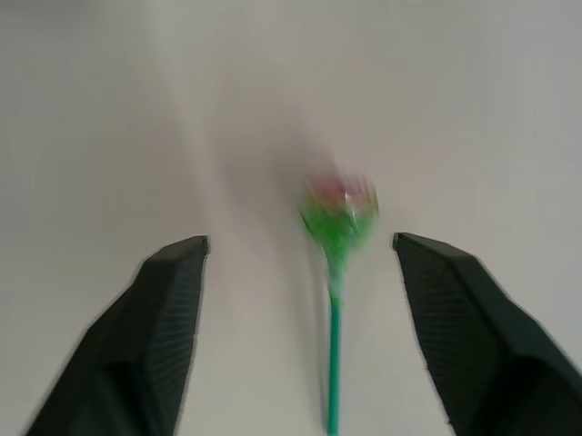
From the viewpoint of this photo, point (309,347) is 14 cm away.
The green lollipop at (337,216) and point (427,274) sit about 5 cm from each other.
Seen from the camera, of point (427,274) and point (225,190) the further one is point (225,190).
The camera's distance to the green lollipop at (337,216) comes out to 13 cm.
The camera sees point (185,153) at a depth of 13 cm.
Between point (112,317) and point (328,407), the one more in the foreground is point (112,317).
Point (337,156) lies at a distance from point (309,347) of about 7 cm.
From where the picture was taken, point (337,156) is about 13 cm away.
